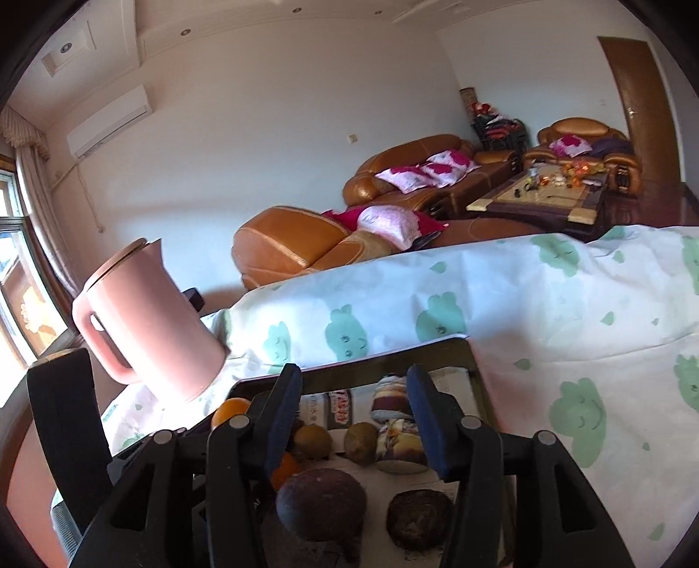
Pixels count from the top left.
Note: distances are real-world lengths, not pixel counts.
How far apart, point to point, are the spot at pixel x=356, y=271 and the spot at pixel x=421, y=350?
12.2 cm.
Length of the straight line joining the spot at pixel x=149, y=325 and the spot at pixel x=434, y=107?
397.2 cm.
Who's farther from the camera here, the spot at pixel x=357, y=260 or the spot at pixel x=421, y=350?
The spot at pixel x=357, y=260.
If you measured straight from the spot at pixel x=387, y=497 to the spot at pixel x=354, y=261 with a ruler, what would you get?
90.7 cm.
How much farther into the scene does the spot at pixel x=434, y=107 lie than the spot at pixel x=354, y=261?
185.2 cm.
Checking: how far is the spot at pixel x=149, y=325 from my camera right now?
26.2 cm.
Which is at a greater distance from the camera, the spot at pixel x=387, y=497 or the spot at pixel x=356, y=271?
The spot at pixel x=356, y=271.
